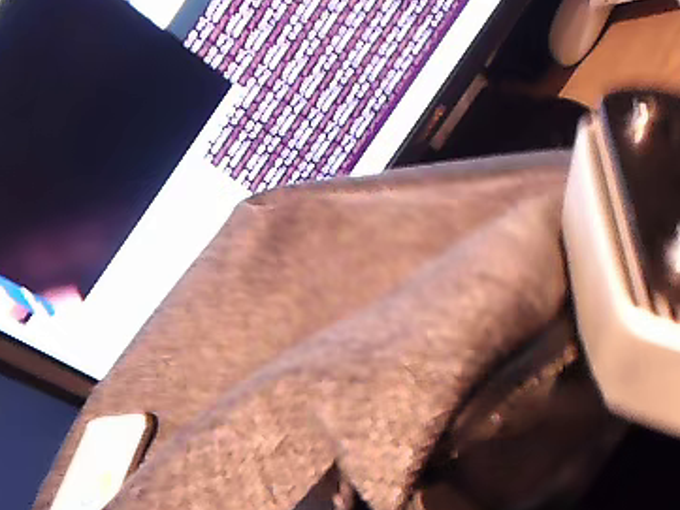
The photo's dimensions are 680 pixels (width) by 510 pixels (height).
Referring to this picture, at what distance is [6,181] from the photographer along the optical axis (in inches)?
20.11

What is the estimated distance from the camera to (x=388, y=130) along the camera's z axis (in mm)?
590

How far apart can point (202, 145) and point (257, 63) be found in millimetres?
62

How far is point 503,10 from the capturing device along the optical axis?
0.596 m

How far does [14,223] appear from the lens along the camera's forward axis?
1.700ft

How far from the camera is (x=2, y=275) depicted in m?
0.524

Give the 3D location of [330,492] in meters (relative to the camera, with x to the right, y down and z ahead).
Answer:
(-0.001, 0.033, 0.116)

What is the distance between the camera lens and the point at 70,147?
518 mm

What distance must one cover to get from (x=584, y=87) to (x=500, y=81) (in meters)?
0.097

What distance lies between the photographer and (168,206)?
549 mm

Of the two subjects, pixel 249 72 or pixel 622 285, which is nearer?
pixel 622 285

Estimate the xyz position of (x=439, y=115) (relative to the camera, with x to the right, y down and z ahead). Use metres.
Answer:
(0.070, -0.097, 0.600)

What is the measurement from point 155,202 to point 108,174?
34 millimetres

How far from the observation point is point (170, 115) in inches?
21.02

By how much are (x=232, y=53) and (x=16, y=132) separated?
137 millimetres

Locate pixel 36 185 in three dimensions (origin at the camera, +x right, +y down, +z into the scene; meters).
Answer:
(-0.182, -0.041, 0.517)

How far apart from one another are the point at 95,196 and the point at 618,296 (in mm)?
444

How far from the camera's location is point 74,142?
0.518 metres

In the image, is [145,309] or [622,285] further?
[145,309]

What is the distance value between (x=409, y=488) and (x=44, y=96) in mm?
455

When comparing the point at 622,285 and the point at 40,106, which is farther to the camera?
the point at 40,106
